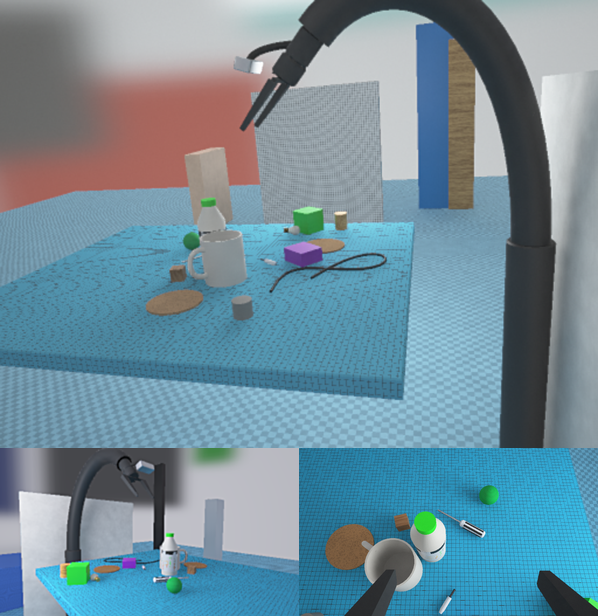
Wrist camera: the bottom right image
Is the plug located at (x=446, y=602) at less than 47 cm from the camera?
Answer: yes
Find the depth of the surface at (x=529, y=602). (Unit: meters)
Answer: 0.363
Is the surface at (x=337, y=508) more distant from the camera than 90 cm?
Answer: no
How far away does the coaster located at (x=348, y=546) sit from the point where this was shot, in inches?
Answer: 15.4
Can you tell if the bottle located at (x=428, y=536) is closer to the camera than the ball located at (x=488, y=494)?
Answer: yes
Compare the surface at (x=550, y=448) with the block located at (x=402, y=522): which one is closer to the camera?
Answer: block located at (x=402, y=522)
